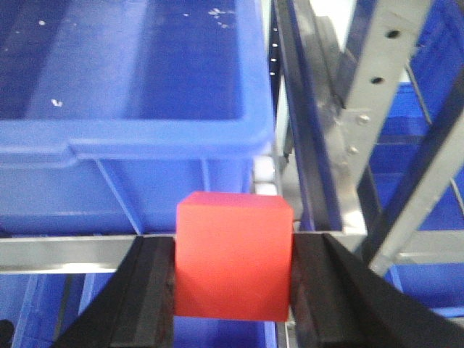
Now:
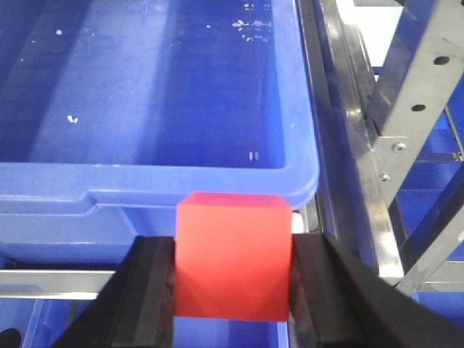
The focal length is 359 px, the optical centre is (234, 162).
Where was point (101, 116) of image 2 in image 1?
[85, 99]
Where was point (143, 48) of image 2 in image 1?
[124, 36]
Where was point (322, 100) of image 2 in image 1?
[295, 81]
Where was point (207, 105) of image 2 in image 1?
[186, 87]
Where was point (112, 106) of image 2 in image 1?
[95, 90]
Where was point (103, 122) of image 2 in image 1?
[86, 105]
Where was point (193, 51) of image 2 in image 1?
[172, 38]
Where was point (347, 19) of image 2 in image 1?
[318, 6]
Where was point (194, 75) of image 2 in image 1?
[173, 60]
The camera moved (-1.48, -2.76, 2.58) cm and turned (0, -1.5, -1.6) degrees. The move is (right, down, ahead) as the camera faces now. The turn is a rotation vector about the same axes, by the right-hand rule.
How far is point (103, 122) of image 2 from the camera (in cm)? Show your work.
Same point in image 1: (86, 105)
Lens distortion: small
Corrected for the turn = (86, 105) rotated by (0, 1.5, 1.6) degrees = (99, 102)
Shift in y = 102 − 122 = -20 px
Pixels from centre = 102 − 162 = -60 px
Depth = (focal length × move down − pixels from centre × move ahead) ÷ shift = (359 × (-2.76) − (-60) × 2.58) ÷ (-20) = (-990.84 − (-154.8)) ÷ (-20) = -836.04 ÷ (-20) = 41.8 cm
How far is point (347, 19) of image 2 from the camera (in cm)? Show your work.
Same point in image 1: (318, 6)
Lens distortion: small
Corrected for the turn = (318, 6) rotated by (0, 1.5, 1.6) degrees = (332, 8)
Shift in x = 332 − 347 = -15 px
Pixels from centre = 332 − 234 = 98 px
Depth = (focal length × move right − pixels from centre × move ahead) ÷ shift = (359 × (-1.48) − 98 × 2.58) ÷ (-15) = (-531.32 − 252.84) ÷ (-15) = -784.16 ÷ (-15) = 52.3 cm
